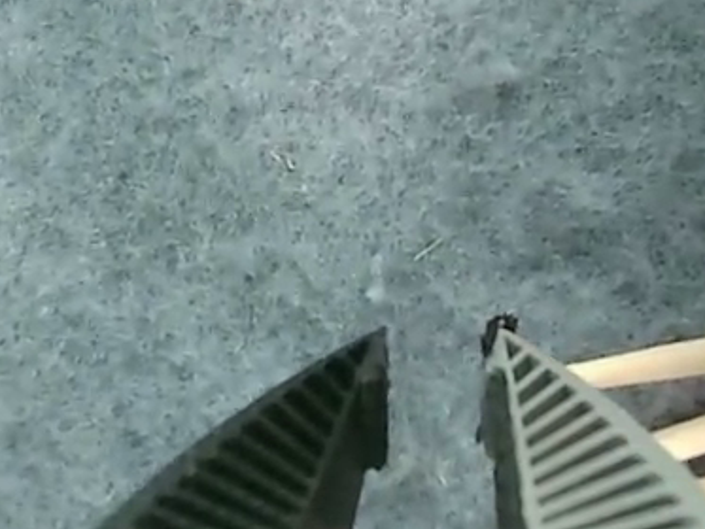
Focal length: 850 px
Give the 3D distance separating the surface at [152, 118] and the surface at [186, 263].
approx. 33 millimeters
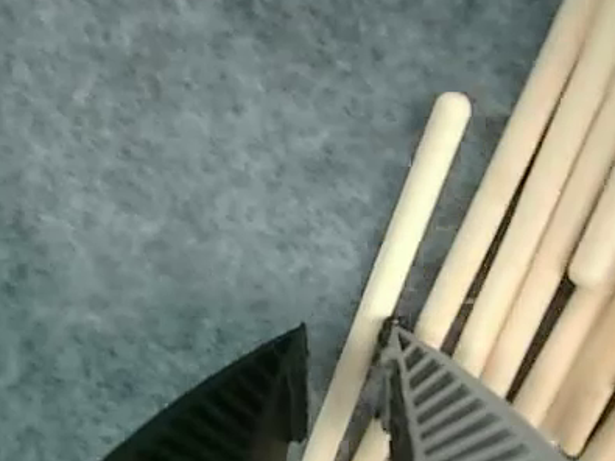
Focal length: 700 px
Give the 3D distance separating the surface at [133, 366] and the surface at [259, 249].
approx. 35 millimeters
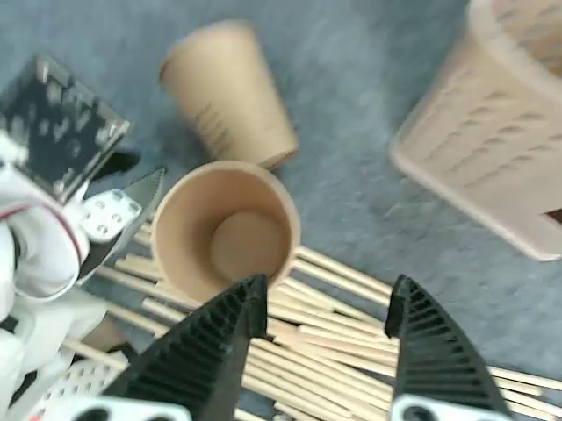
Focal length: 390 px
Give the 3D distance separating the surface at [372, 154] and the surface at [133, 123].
approx. 186 millimeters
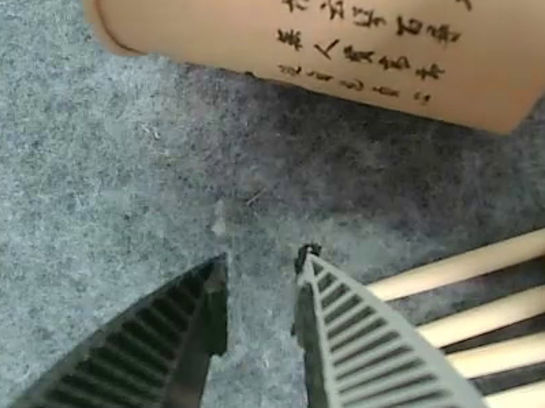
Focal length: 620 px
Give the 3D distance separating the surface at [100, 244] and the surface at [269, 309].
approx. 51 millimeters
